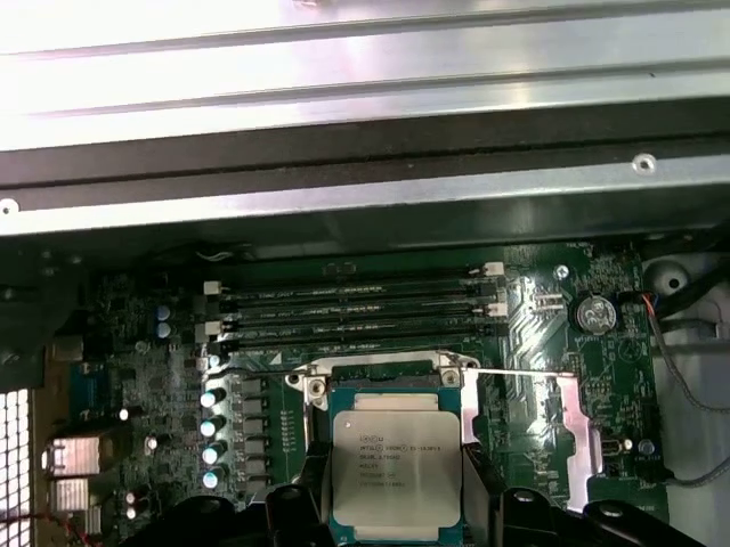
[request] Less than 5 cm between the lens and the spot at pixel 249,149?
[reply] No.
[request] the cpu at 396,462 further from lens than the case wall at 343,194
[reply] Yes.
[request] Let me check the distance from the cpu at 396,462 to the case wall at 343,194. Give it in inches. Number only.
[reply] 3.7
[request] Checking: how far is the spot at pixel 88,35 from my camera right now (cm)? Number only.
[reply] 27.6
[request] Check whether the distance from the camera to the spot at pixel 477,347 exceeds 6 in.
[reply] Yes.
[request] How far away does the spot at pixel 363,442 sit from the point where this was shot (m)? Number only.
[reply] 0.148
